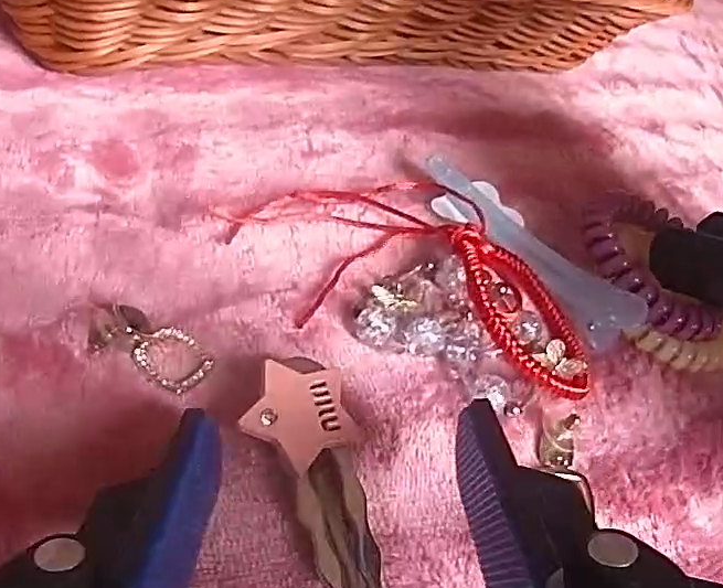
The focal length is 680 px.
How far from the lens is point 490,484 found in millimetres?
98

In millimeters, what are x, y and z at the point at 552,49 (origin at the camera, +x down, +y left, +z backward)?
(-103, -81, -266)

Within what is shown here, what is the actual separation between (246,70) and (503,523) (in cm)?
17.9

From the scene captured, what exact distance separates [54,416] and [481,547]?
0.084 m

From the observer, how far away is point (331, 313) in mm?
162

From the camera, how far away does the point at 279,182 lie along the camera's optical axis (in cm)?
18.7

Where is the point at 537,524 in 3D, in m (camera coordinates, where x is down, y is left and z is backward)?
(0.031, -0.024, -0.086)

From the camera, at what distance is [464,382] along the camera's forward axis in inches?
6.24

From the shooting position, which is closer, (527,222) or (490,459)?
(490,459)

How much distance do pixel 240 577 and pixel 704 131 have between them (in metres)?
0.288

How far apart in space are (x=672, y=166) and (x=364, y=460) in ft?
0.650

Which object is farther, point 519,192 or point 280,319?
point 519,192

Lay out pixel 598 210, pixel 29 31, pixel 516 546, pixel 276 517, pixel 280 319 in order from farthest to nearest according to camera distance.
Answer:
1. pixel 598 210
2. pixel 29 31
3. pixel 280 319
4. pixel 276 517
5. pixel 516 546

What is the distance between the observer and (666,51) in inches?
13.68

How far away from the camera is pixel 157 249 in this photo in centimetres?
16.0

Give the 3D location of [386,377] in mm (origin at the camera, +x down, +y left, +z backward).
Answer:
(19, -6, -154)

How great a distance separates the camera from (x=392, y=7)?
211mm

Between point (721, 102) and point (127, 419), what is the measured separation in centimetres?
33.6

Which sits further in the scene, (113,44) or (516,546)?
(113,44)

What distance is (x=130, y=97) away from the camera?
0.195 meters

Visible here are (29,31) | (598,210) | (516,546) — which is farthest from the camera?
(598,210)

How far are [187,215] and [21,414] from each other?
69mm

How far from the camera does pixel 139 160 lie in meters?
0.178
